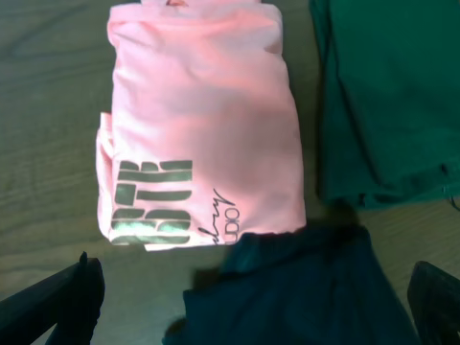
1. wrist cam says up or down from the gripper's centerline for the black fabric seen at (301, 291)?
down
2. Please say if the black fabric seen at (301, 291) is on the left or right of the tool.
right
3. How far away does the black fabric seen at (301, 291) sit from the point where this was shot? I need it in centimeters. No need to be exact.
24
